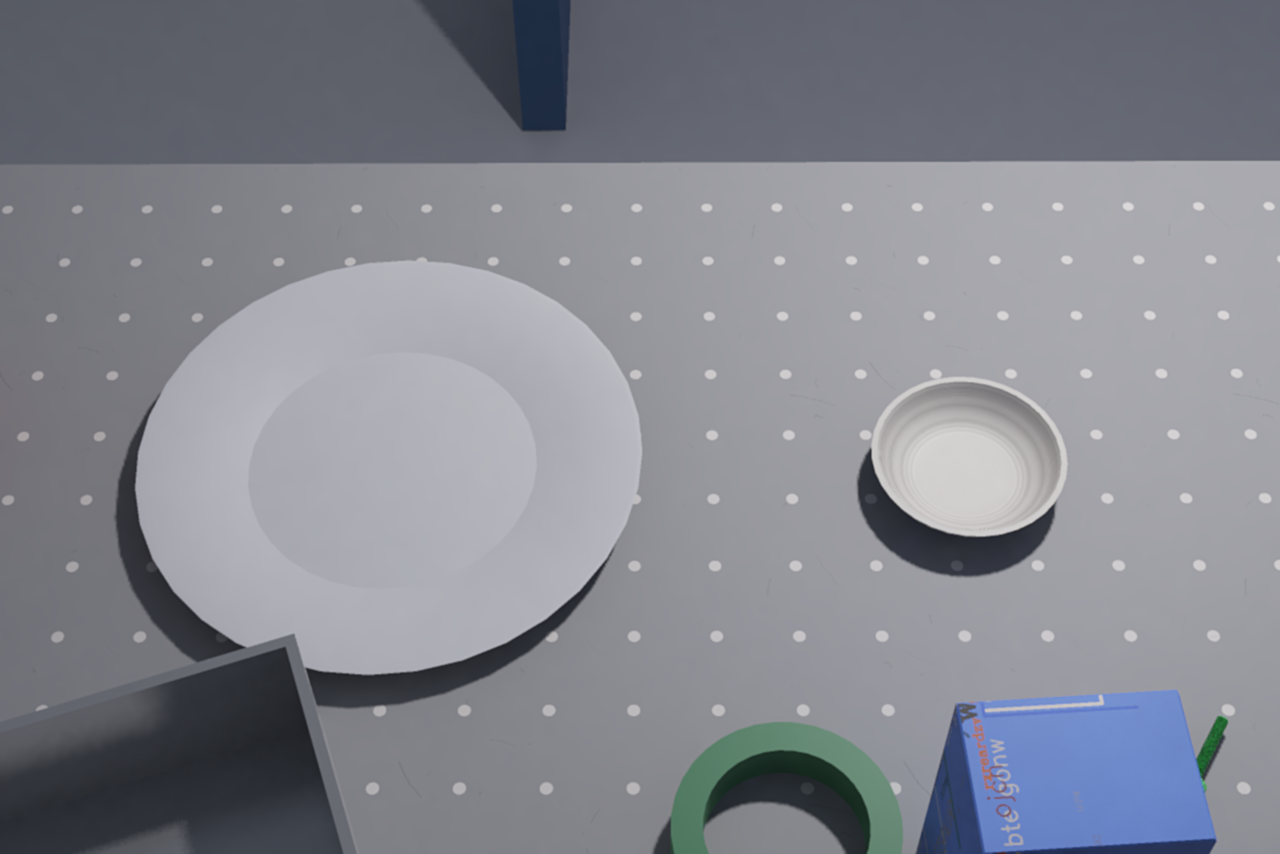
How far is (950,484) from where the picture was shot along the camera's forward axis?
99.7 cm

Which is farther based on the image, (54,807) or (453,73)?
(453,73)

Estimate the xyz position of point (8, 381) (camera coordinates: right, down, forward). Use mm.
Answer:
(-347, -25, 1047)

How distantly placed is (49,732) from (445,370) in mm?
302

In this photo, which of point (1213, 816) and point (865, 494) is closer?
point (1213, 816)

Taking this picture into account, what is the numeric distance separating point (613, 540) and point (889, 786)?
18.9 cm

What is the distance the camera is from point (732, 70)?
92.75 inches

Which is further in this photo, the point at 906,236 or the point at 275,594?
the point at 906,236

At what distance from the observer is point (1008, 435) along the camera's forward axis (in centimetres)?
101.2

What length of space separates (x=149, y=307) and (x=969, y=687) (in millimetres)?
501

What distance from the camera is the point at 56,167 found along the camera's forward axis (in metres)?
1.142

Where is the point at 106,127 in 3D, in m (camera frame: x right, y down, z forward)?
(-0.645, -0.362, 2.306)

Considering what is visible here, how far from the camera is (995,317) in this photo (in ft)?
3.506

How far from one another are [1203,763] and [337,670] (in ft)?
1.357

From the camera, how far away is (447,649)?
0.929 meters

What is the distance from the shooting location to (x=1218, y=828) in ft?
2.911

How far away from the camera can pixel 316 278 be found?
1.067 meters
